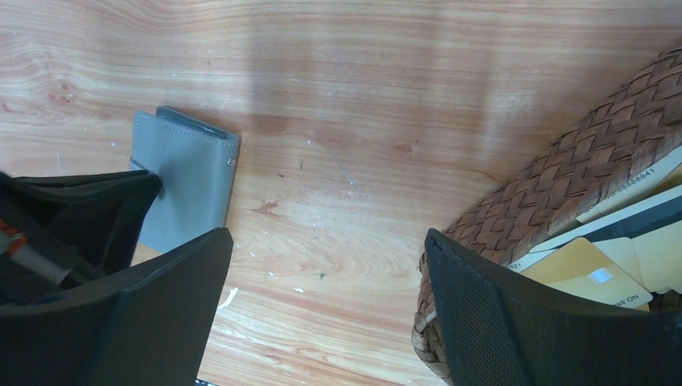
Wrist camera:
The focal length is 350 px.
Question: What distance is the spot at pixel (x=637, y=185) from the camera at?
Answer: 17.5 centimeters.

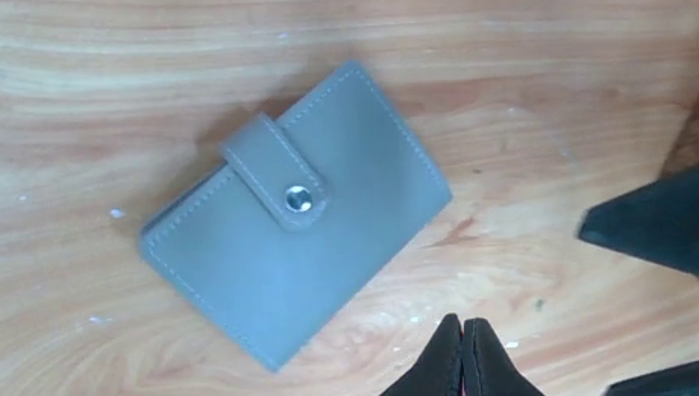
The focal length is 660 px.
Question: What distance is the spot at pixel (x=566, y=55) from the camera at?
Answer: 31.2 centimeters.

